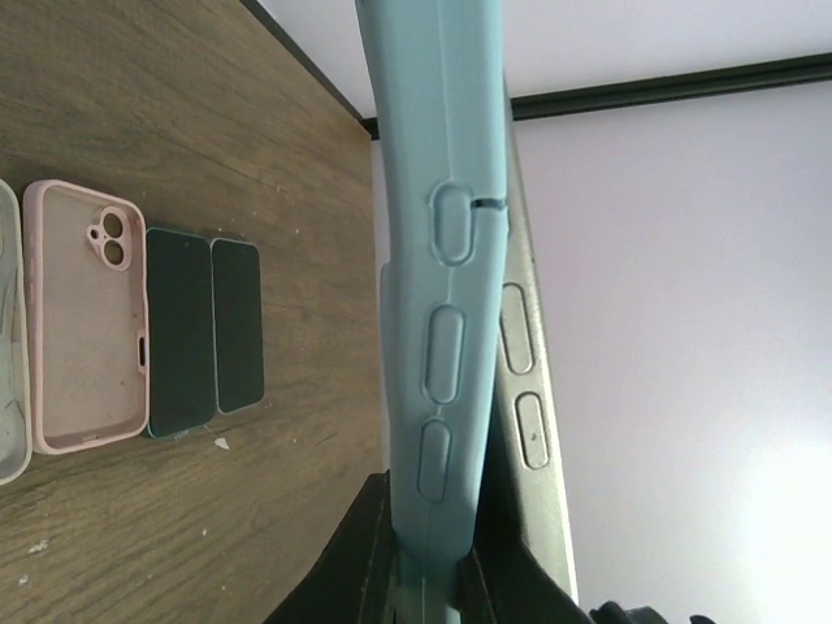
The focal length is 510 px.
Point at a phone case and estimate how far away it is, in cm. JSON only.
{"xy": [87, 295], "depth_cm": 30.3}
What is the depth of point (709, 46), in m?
0.684
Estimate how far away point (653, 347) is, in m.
0.785
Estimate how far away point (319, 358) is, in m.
0.613
